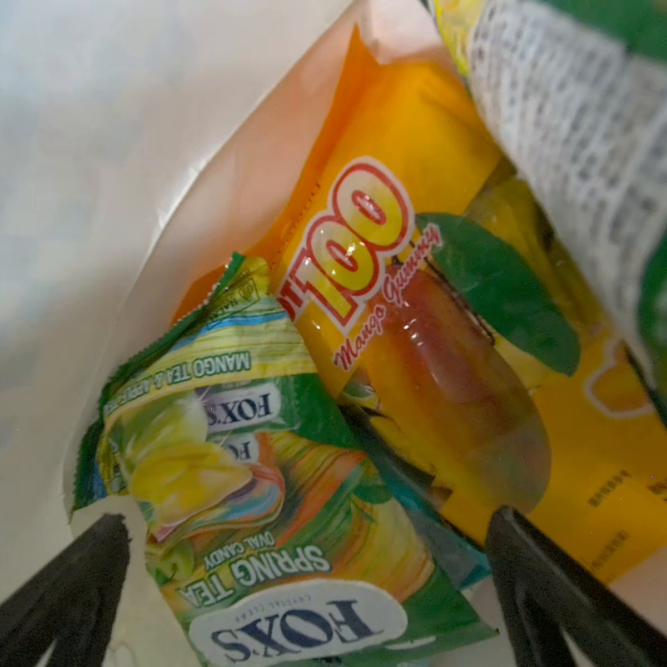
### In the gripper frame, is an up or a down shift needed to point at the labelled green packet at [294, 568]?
Down.

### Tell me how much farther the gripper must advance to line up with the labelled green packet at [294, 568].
Roughly 2.2 centimeters.

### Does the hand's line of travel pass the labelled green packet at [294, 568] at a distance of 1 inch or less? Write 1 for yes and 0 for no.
0

